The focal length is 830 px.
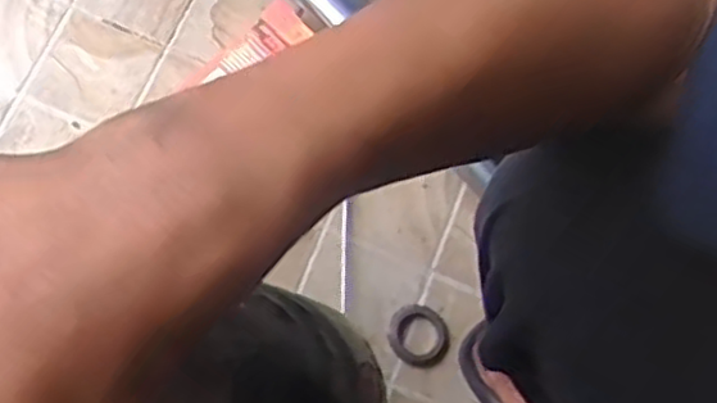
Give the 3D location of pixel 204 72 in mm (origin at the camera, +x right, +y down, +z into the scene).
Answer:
(-147, -122, 775)

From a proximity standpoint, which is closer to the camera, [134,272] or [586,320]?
[134,272]

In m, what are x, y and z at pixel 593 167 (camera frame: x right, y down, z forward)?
(0.086, -0.013, 0.319)

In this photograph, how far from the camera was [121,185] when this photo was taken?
0.645 ft

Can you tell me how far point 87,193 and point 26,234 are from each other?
0.017m

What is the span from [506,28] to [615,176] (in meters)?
0.084

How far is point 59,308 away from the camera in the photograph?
7.18 inches

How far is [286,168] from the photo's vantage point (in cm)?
21.1

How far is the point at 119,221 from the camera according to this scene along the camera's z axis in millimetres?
192

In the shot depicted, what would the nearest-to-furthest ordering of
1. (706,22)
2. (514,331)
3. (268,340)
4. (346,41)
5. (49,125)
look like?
(346,41), (706,22), (514,331), (268,340), (49,125)

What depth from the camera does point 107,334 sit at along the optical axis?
18.6 centimetres

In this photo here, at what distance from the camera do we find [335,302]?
722 mm

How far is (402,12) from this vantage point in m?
0.263

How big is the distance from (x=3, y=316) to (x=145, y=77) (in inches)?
24.02

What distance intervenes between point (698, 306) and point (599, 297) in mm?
37

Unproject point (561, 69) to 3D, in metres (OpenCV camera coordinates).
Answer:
(0.068, -0.045, 0.286)

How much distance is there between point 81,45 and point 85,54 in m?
0.010

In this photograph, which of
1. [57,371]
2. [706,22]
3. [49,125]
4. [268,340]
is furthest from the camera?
[49,125]

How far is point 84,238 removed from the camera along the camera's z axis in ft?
0.620

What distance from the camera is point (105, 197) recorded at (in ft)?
0.638

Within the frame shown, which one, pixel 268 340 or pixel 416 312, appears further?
pixel 416 312

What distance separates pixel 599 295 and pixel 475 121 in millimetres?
109

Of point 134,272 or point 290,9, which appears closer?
point 134,272
